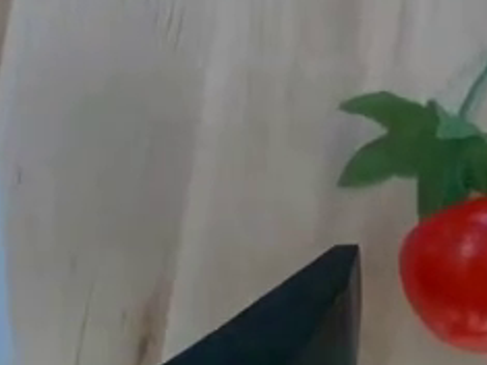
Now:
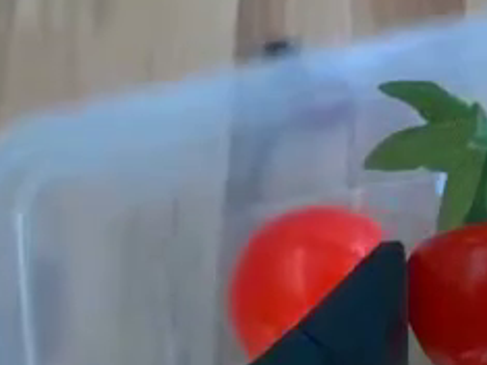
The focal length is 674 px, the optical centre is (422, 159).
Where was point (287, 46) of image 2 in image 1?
out of view
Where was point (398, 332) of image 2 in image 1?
on the gripper
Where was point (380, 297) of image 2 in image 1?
on the gripper
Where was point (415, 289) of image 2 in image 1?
on the gripper
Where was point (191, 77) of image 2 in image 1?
out of view
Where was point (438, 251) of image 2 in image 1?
on the gripper
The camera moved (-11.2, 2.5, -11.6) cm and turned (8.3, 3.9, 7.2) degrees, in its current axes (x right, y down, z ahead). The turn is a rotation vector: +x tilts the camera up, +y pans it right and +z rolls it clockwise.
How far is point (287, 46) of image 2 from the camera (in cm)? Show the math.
In image 1: out of view, so can't triangulate
Depth by eye ≈ 25.6 cm
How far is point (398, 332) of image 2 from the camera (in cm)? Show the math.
In image 1: it moves with the camera, so can't triangulate
Depth by eye ≈ 8.1 cm
